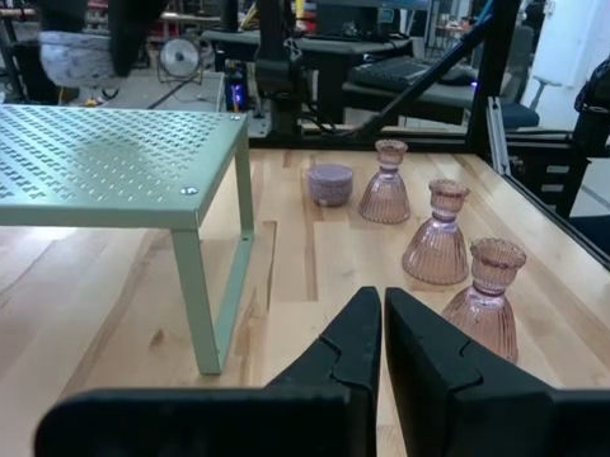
From this vantage point, how far off is the surface at column 112, row 152? No need to be exact.
Around 31 cm

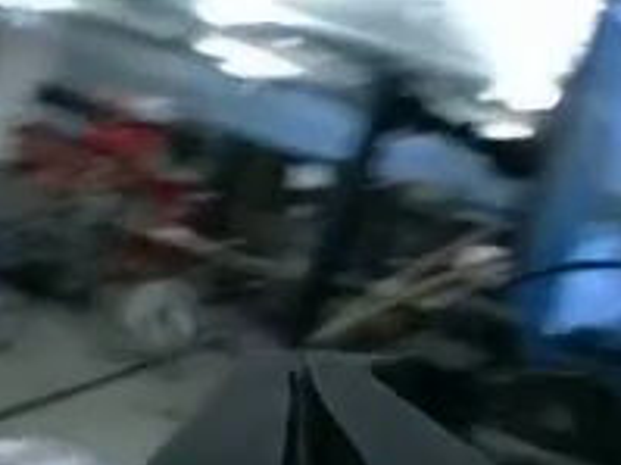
From this vantage point, how far off is the surface at column 92, row 23? No need to be exact.
Around 425 cm

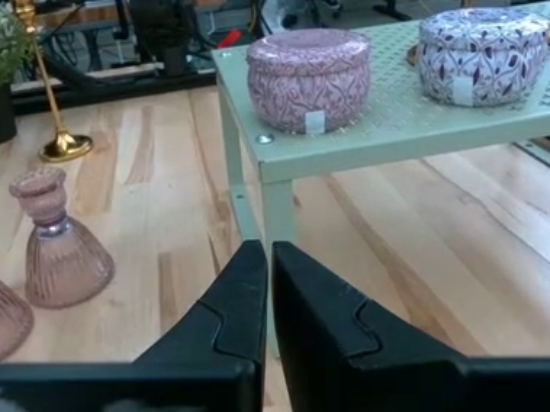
From this vantage point, how far off is the surface at column 170, row 96? No need to be exact.
Around 68 cm

